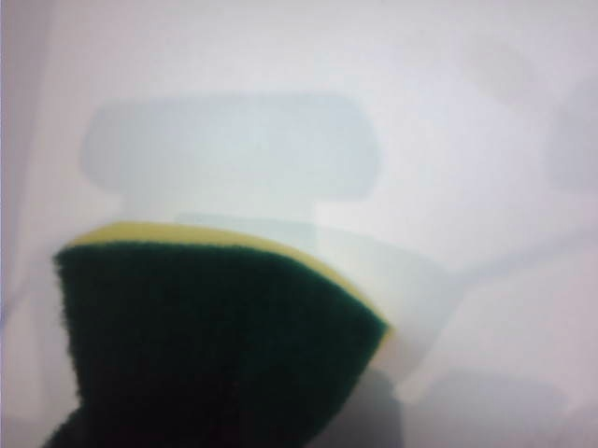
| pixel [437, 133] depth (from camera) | 9.6cm |
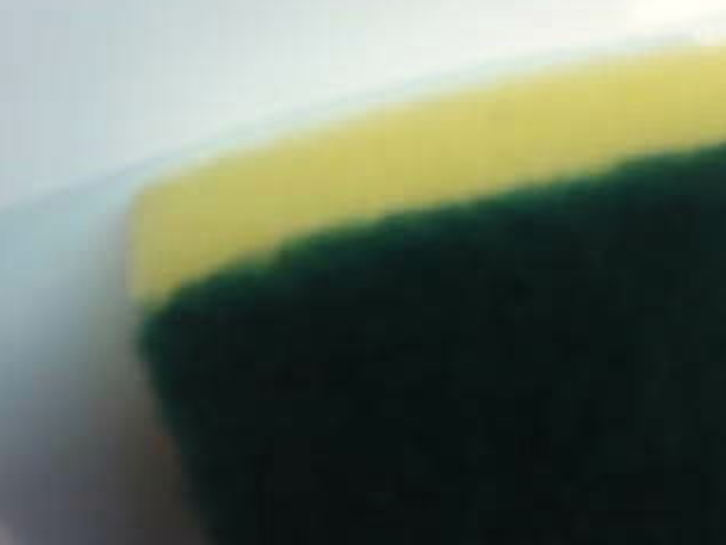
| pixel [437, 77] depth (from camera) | 9.5cm |
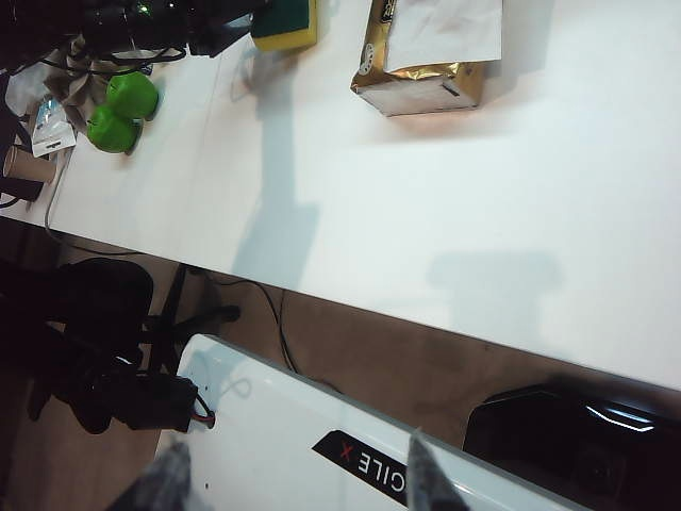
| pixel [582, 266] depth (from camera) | 30.8cm |
